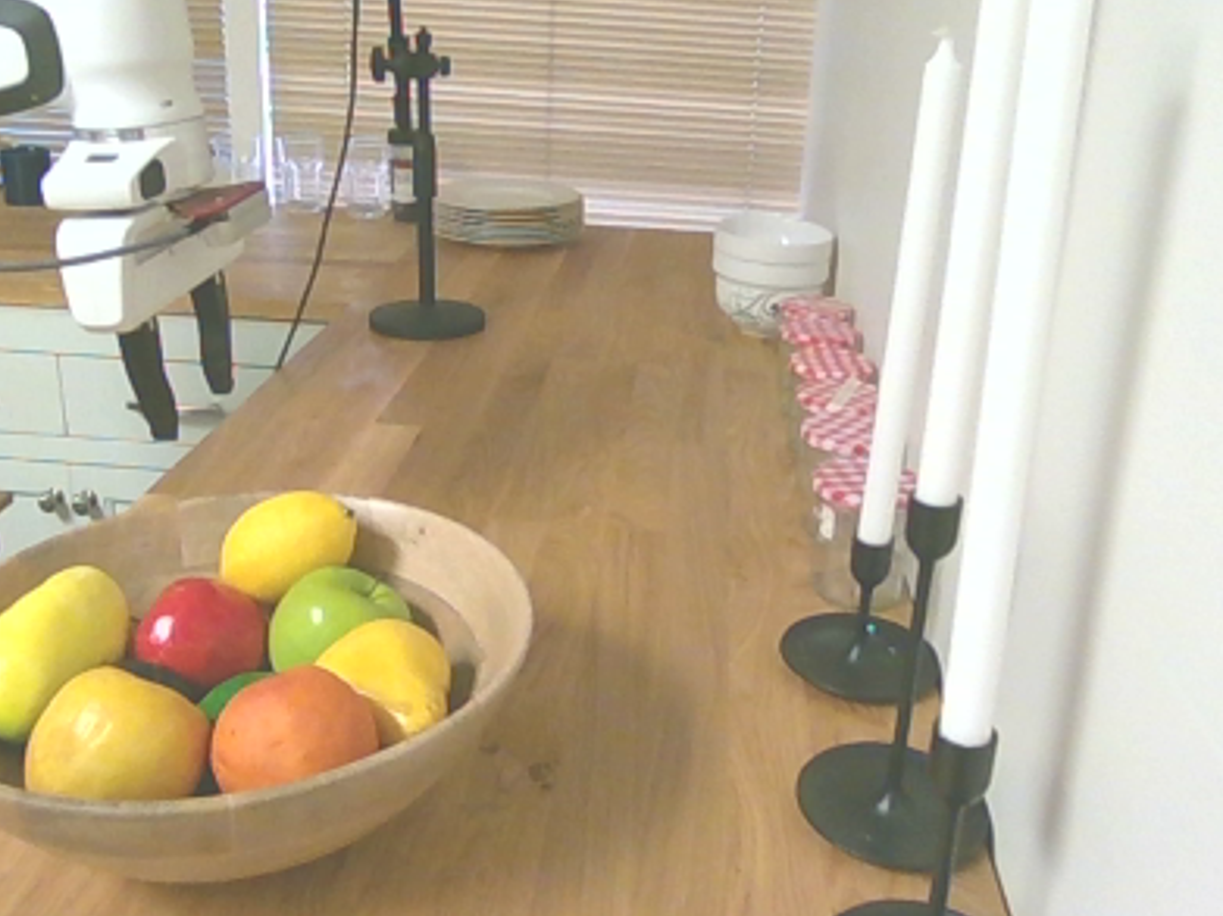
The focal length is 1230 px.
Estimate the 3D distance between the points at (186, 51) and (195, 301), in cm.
19.9
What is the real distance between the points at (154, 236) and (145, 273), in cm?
3.2
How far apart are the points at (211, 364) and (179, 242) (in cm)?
12.2
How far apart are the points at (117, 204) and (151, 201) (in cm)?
3.4
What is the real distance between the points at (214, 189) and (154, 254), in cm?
10.1
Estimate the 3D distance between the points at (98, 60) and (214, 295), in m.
0.20
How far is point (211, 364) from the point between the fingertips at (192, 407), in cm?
4.5
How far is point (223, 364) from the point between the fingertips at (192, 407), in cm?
4.6
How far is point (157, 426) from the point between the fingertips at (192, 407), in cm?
4.9
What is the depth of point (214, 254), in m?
0.91
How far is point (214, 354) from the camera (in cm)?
94.7
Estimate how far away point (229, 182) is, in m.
0.94
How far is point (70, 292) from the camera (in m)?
0.79
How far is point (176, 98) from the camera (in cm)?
81.8
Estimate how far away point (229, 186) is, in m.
0.94
